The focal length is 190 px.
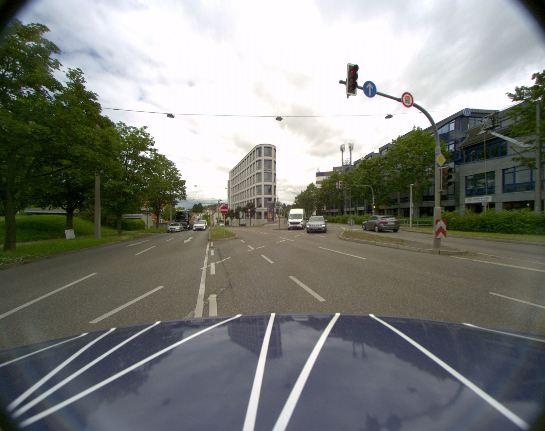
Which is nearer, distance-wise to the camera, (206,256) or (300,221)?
(206,256)

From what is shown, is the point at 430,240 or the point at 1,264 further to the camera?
the point at 430,240

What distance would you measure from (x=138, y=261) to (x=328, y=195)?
56.9 meters

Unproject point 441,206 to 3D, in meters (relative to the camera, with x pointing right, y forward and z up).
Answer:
(25.70, 29.38, 1.65)

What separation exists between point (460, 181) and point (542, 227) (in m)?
17.7

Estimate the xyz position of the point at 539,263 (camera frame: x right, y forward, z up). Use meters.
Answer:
(8.21, 5.91, -1.41)

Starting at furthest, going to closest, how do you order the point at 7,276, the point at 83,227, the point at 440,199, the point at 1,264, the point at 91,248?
the point at 440,199 > the point at 83,227 > the point at 91,248 > the point at 1,264 > the point at 7,276

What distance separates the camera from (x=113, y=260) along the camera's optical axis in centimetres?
831

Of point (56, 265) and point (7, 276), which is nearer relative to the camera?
point (7, 276)

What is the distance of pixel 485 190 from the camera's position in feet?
76.6

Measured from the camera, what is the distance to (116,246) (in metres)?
13.0

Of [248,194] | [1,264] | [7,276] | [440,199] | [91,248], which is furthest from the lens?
[248,194]

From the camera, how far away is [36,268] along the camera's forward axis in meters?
7.16

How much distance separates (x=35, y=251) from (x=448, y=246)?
20.3m

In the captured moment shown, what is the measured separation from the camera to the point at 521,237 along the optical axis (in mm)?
10383

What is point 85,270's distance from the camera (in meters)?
6.64

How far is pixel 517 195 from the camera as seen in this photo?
807 inches

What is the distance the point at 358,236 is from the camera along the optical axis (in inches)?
548

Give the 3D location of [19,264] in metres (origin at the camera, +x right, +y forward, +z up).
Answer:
(-9.57, 7.20, -1.76)

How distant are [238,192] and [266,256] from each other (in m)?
64.3

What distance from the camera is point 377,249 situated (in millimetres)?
9283

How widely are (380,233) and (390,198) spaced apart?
73.1 ft

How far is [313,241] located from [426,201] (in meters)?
31.2
